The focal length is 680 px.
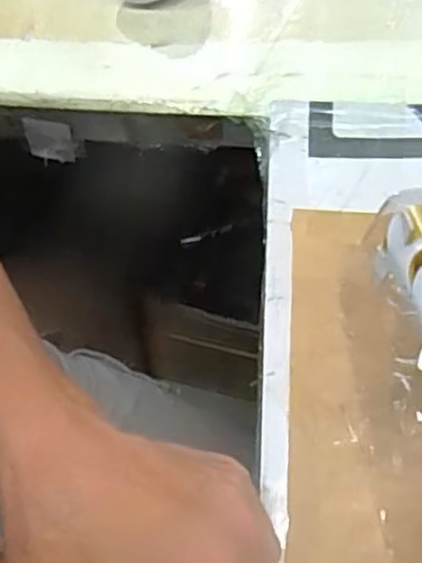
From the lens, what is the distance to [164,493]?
0.817 ft

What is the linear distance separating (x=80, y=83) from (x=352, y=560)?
32.6cm

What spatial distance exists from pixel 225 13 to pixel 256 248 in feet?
1.612

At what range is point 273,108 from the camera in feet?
1.409

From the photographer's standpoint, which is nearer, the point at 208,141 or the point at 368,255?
the point at 368,255

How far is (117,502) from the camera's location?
0.242 m

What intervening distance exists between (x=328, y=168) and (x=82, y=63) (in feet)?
0.588

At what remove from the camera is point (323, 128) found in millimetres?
429

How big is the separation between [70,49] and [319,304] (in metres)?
0.246

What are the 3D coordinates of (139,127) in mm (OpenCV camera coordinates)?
(-49, -105, 460)

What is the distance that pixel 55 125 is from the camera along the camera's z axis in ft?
1.543

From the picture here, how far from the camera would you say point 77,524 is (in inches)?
9.29

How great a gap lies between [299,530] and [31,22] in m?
0.388

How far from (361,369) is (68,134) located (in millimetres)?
264

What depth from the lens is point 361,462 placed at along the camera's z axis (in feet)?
1.115

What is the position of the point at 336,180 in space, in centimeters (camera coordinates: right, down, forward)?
(7.6, -6.2, 41.7)

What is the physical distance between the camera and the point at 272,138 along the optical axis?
428mm

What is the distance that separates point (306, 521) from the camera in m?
0.329

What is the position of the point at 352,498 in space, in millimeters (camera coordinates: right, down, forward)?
(68, 105, 333)

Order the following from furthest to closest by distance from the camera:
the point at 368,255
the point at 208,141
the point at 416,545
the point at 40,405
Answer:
1. the point at 208,141
2. the point at 368,255
3. the point at 416,545
4. the point at 40,405

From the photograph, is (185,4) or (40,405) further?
(185,4)

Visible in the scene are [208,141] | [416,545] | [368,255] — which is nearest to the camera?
[416,545]

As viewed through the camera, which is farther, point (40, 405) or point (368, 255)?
point (368, 255)
